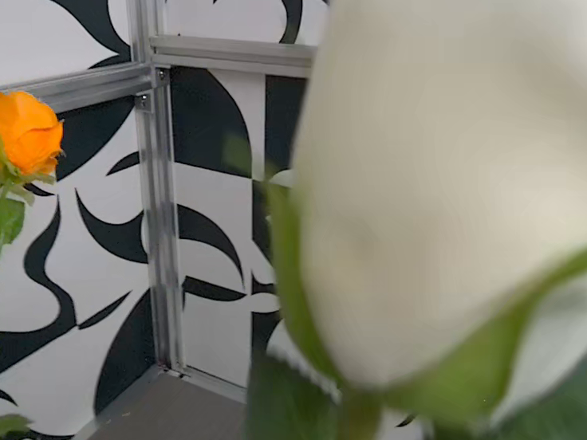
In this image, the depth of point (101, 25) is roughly 65 cm.
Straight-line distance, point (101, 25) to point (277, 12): 21 cm.
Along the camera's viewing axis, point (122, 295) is 76 cm out.
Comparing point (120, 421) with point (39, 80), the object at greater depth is point (120, 421).
